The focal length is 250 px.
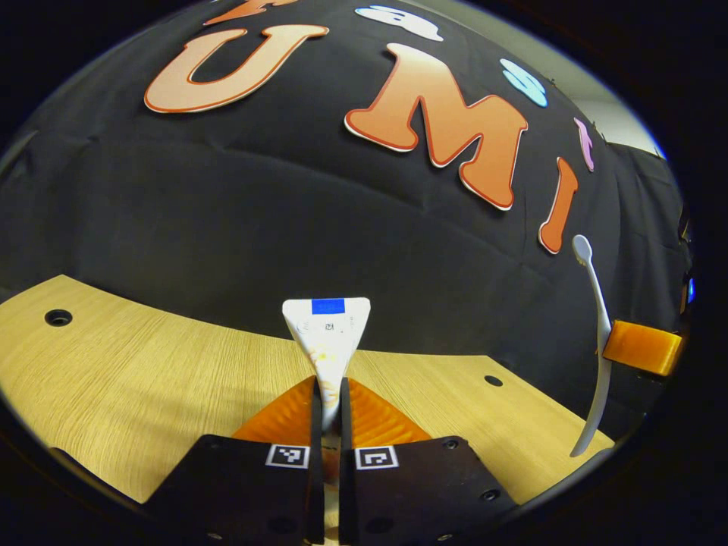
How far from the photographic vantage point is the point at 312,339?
0.408ft

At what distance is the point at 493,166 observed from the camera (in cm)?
40.8

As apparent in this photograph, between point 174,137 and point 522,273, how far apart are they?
0.809 metres

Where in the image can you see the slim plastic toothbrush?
(604,379)

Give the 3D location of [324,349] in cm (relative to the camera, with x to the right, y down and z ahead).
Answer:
(-2.0, 4.7, 12.2)

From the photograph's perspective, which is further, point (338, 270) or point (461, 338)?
point (461, 338)

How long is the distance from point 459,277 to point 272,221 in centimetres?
37.4

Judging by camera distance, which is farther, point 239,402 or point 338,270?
point 338,270

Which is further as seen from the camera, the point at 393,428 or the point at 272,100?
the point at 272,100

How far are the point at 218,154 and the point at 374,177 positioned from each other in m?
0.244

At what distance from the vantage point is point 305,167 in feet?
1.051

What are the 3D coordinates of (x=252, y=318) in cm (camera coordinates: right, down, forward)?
(-18.5, 8.7, 36.9)

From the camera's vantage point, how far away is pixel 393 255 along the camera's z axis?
0.411m

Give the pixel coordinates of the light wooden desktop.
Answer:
[144, 387]

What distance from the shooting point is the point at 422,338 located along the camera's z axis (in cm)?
50.3

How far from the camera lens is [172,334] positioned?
270 millimetres

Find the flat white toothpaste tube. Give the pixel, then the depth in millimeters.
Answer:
(327, 334), 128 millimeters

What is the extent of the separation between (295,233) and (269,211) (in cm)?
5.4

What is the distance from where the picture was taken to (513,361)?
68.9cm

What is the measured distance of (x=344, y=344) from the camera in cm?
12.6
